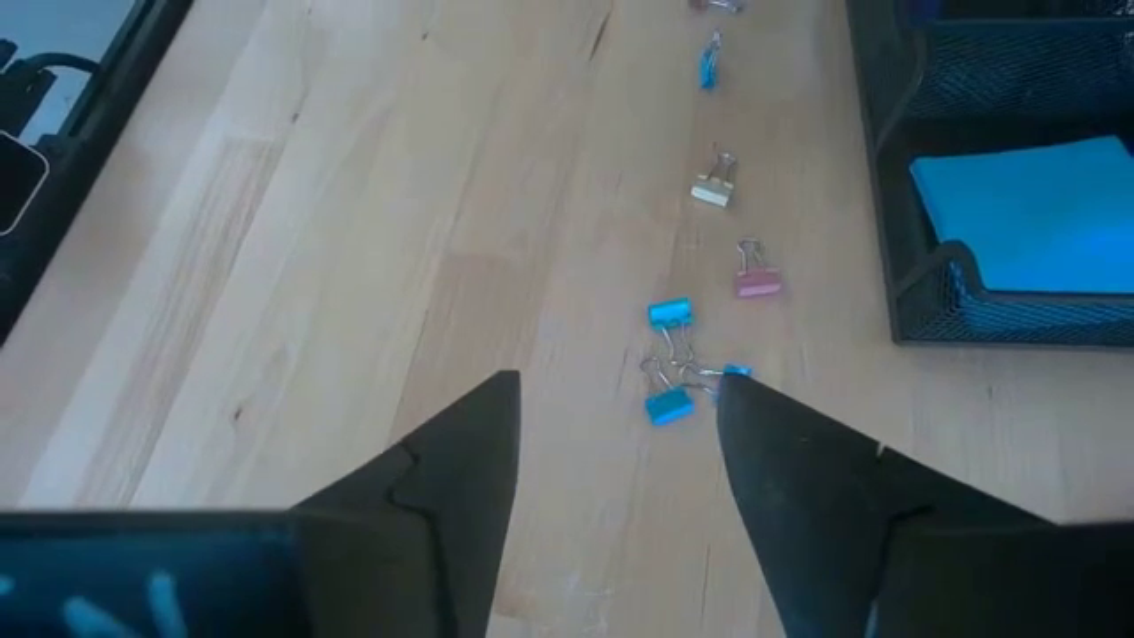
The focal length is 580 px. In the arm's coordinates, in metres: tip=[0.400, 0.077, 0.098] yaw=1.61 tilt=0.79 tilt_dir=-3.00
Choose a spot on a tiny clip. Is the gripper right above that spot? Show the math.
Tiny clip: at (757, 277)
Where the gripper would land: (622, 495)
Offset right in the image: about 0.056 m
Offset up in the image: about 0.082 m
Image right, in the arm's axes = (cos(yaw), sin(yaw)) = (cos(1.61), sin(1.61)) = (-0.039, 0.999)
Image up, in the arm's axes = (-sin(yaw), cos(yaw)) = (-0.999, -0.039)
Move = offset right * image right + offset up * image up = 0.056 * (-0.039, 0.999) + 0.082 * (-0.999, -0.039) = (-0.084, 0.053) m
Target = tip + move = (0.400, 0.077) + (-0.084, 0.053) = (0.316, 0.130) m
Length of the move = sqrt((-0.084)^2 + 0.053^2) = 0.099 m
Lined up (within 0.02 m)? 0.099 >= 0.02, so no
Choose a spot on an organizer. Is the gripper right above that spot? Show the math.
Organizer: at (994, 77)
Where the gripper would land: (622, 495)
Offset right in the image: about 0.147 m
Offset up in the image: about 0.146 m
Image right, in the arm's axes = (cos(yaw), sin(yaw)) = (cos(1.61), sin(1.61)) = (-0.039, 0.999)
Image up, in the arm's axes = (-sin(yaw), cos(yaw)) = (-0.999, -0.039)
Move = offset right * image right + offset up * image up = 0.147 * (-0.039, 0.999) + 0.146 * (-0.999, -0.039) = (-0.152, 0.141) m
Target = tip + move = (0.400, 0.077) + (-0.152, 0.141) = (0.248, 0.218) m
Length of the move = sqrt((-0.152)^2 + 0.141^2) = 0.207 m
Lined up (within 0.02 m)? 0.207 >= 0.02, so no
